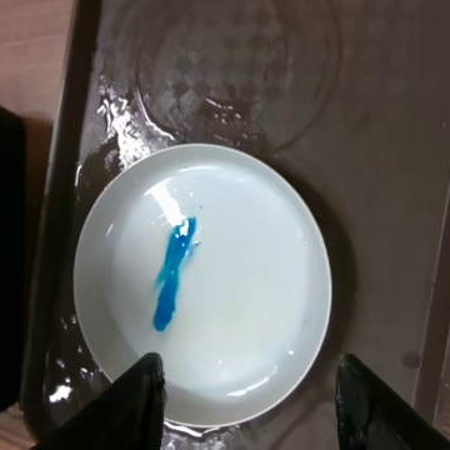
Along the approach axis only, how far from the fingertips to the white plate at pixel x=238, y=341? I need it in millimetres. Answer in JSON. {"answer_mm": 144}
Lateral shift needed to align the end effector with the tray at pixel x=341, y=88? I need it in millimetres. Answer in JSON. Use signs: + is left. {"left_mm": -58}
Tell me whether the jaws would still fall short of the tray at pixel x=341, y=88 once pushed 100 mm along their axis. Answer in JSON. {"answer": true}
